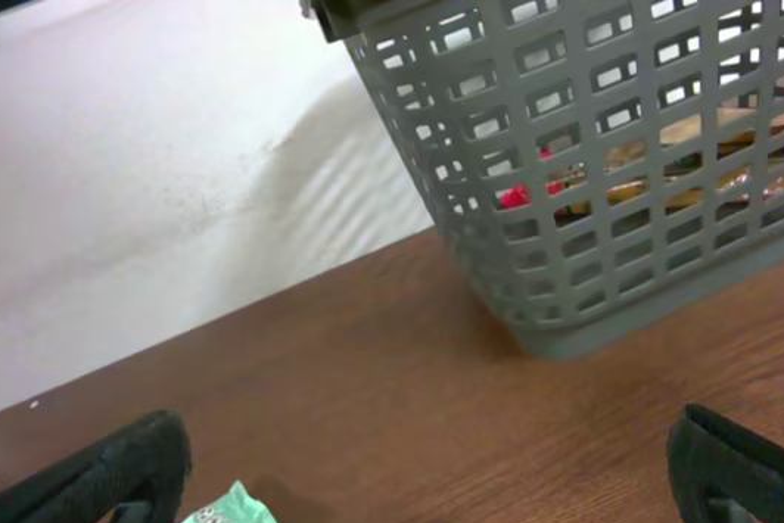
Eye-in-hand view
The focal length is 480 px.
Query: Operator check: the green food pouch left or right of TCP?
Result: Left.
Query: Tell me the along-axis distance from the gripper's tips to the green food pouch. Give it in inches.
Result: About 5 inches.
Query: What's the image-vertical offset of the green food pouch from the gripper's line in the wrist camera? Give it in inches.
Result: 8 inches down.
